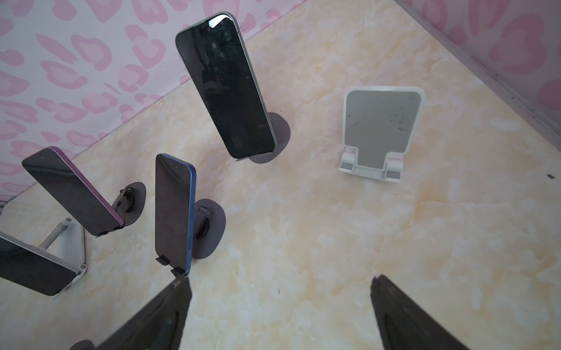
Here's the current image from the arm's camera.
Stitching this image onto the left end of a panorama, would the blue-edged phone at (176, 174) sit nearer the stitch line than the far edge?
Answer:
no
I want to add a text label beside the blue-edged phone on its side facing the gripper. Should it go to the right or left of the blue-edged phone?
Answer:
right
